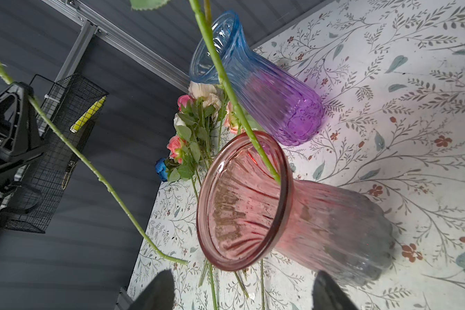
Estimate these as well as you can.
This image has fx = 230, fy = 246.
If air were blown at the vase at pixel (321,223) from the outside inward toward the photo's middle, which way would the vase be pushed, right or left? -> left
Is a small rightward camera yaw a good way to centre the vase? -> yes
